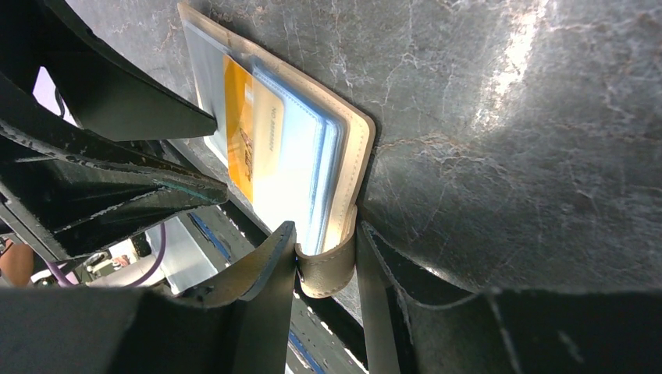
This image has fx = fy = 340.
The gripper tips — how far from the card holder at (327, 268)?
0.018 meters

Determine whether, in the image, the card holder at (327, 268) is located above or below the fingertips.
below

